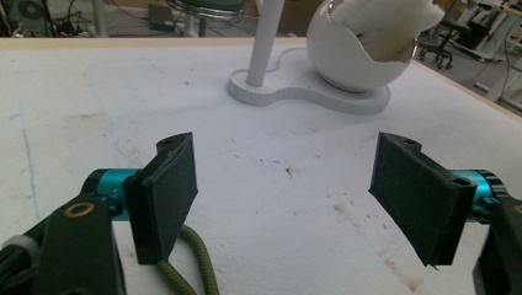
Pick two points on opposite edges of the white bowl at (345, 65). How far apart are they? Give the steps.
Real size ≈ 12.2 cm
Edge pixels: (308, 31), (399, 75)
Size in the image = √((399 − 308)² + (75 − 31)²) = 101 px
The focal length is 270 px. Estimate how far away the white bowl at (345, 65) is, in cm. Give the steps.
Depth = focal length × real size ÷ size in the image = 270 × 12.2 ÷ 101 = 32.6 cm
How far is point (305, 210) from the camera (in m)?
0.20
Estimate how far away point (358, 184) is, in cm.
24.2
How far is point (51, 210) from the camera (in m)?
0.16
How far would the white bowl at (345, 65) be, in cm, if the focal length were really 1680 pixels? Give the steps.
Depth = focal length × real size ÷ size in the image = 1680 × 12.2 ÷ 101 = 202.9 cm
